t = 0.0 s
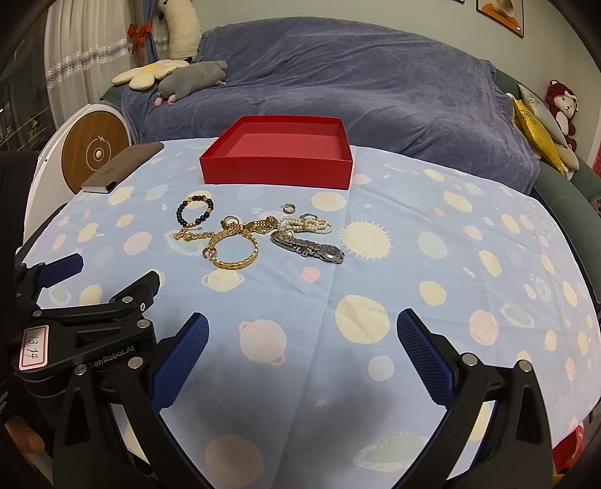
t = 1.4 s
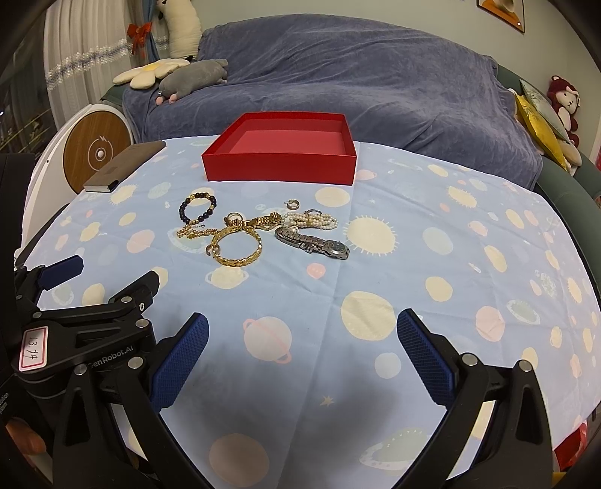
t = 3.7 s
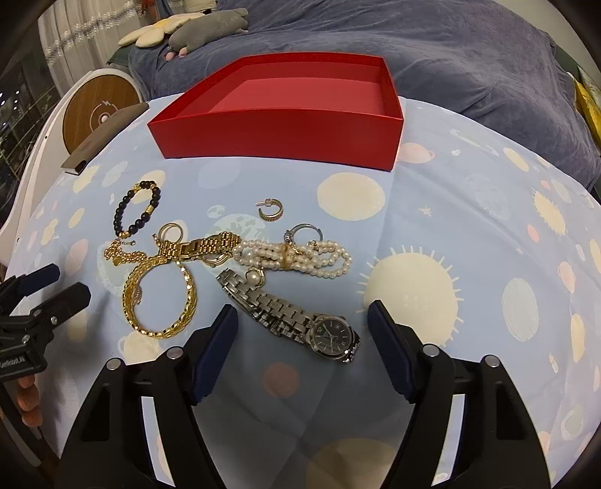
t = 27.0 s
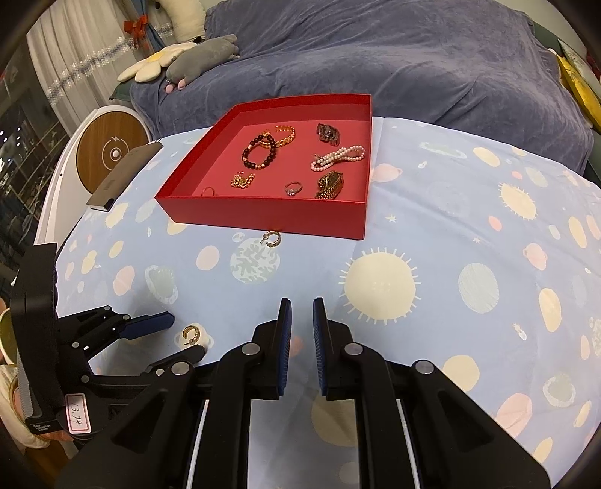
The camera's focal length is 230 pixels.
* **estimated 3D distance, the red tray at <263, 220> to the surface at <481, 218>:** 0.234 m
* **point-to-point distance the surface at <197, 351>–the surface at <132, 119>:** 1.244 m
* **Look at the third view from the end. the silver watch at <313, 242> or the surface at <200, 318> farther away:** the silver watch at <313, 242>
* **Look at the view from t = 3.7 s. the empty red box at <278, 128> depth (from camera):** 0.165 m
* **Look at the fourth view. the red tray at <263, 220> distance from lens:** 0.223 m
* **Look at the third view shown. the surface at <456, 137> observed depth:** 0.201 m
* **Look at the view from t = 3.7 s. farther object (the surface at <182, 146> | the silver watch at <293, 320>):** the surface at <182, 146>
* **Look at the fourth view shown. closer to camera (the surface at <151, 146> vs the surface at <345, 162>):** the surface at <345, 162>
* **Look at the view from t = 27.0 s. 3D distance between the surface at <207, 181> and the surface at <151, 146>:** 0.300 m
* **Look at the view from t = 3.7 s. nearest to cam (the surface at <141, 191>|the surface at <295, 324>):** the surface at <295, 324>
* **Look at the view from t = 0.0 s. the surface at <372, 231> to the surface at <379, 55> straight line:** 1.244 m
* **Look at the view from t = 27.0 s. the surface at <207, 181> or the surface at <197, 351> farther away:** the surface at <207, 181>
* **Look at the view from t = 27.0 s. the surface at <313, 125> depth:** 0.344 m
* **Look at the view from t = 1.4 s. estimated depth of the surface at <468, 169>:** 0.422 m
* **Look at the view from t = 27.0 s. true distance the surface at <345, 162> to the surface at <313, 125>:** 0.119 m
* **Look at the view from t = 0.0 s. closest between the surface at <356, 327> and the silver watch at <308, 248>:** the surface at <356, 327>
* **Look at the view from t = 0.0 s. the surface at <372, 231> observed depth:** 0.288 m
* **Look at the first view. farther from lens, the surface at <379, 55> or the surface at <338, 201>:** the surface at <379, 55>
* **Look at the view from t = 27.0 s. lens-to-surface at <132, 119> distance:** 0.816 m
